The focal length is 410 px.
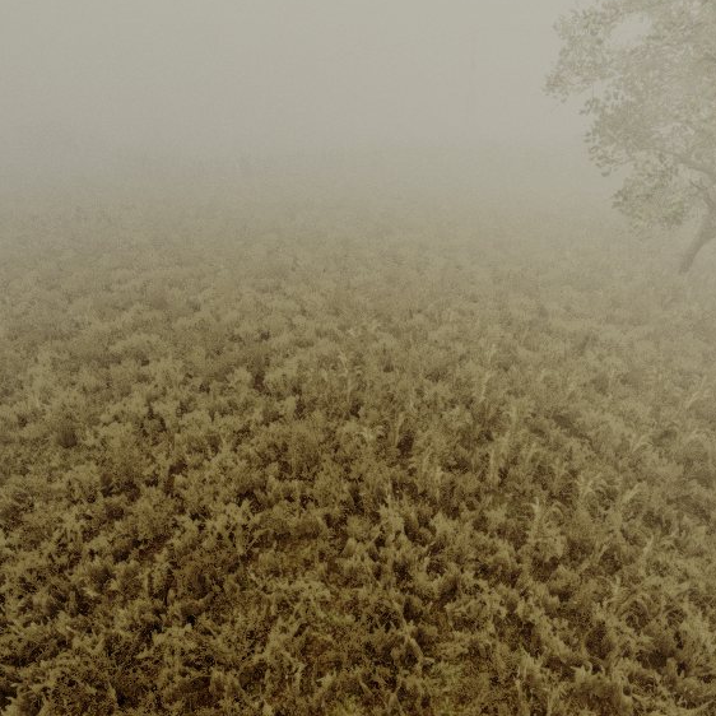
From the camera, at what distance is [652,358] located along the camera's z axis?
792 centimetres

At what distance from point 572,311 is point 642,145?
5.40 meters

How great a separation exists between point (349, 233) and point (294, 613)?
13.4 metres

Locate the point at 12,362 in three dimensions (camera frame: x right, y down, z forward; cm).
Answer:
(-674, 7, 833)

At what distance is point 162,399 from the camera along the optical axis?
7431mm

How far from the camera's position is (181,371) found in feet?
27.0

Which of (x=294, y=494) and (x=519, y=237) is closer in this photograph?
(x=294, y=494)

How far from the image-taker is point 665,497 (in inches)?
206

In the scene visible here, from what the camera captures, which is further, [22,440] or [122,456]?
[22,440]

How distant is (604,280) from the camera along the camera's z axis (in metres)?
11.0

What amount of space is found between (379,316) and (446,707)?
734cm

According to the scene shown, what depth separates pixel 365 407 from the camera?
22.9 feet

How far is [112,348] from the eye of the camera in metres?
8.79

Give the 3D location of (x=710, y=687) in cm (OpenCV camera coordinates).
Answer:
(310, 288, 348)

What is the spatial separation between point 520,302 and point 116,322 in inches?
379

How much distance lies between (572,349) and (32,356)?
11.4 metres

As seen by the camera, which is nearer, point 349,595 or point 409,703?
point 409,703

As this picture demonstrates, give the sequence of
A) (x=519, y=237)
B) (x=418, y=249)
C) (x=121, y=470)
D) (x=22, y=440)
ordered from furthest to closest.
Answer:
(x=519, y=237) > (x=418, y=249) > (x=22, y=440) > (x=121, y=470)

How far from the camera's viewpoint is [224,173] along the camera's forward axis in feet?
100

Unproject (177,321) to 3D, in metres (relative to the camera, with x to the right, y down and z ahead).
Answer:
(-4.10, -0.85, 9.54)

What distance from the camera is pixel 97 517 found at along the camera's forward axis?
5579 millimetres

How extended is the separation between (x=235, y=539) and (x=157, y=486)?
1728 millimetres

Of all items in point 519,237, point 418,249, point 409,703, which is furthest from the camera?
point 519,237
